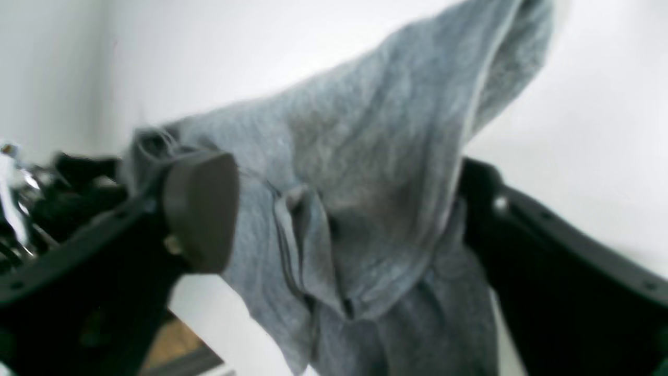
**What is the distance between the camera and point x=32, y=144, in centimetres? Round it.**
roughly 79 cm

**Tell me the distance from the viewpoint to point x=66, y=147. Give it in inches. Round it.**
roughly 33 in

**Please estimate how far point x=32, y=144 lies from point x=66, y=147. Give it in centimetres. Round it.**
roughly 7 cm

